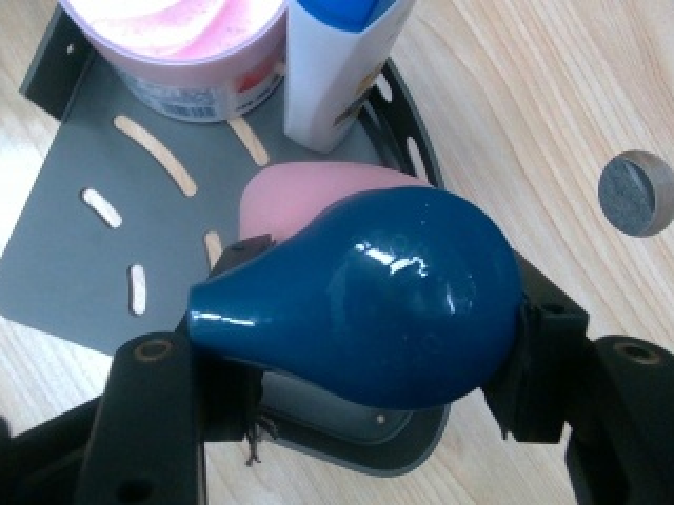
camera depth of the point at (95,97): 9.0 inches
camera depth of the point at (1,184): 8.7 inches
camera depth of the point at (41,125): 8.9 inches
camera depth of the point at (78,230): 8.8 inches
